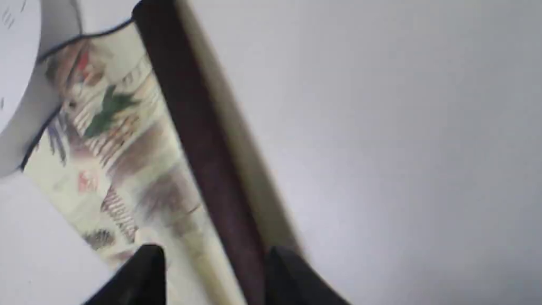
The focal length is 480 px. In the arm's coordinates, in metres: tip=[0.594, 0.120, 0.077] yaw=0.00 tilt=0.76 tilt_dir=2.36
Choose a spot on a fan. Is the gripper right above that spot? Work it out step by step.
Fan: pixel (126, 153)
Spot straight below the gripper: (326, 267)
Offset right in the image ≈ -0.108 m
Offset up in the image ≈ 0.055 m
Image right, in the arm's axes = (cos(yaw), sin(yaw)) = (cos(0.00), sin(0.00)) = (1.000, 0.000)
Image up, in the arm's axes = (-sin(yaw), cos(yaw)) = (0.000, 1.000)
Move = offset right × image right + offset up × image up = -0.108 × (1.000, 0.000) + 0.055 × (0.000, 1.000) = (-0.108, 0.055) m
Target = tip + move = (0.594, 0.120) + (-0.108, 0.055) = (0.486, 0.175) m
Length of the move = √((-0.108)² + 0.055²) = 0.121 m
Lined up (within 0.02 m)? 0.121 ≥ 0.02, so no
